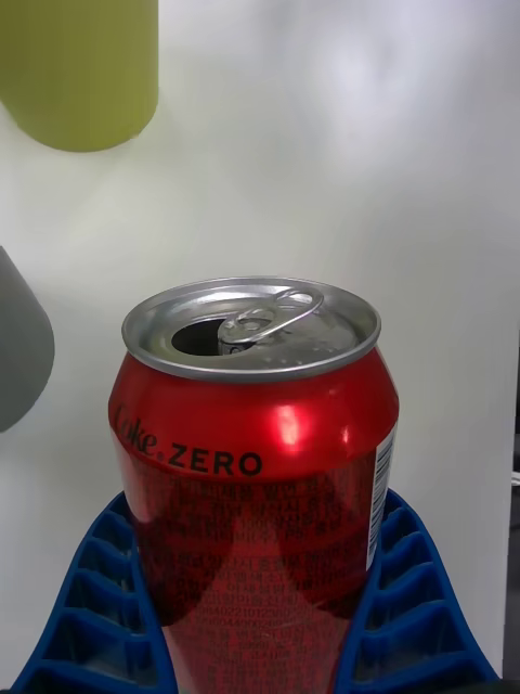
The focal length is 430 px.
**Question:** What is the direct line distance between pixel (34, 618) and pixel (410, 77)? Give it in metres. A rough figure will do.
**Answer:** 0.68 m

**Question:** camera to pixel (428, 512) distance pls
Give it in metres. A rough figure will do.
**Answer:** 0.38 m

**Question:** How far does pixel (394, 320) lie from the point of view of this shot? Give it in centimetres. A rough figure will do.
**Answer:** 43 cm

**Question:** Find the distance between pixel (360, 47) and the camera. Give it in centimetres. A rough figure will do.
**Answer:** 53 cm

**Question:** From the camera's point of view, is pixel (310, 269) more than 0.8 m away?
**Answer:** no

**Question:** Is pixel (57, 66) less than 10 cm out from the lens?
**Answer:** no

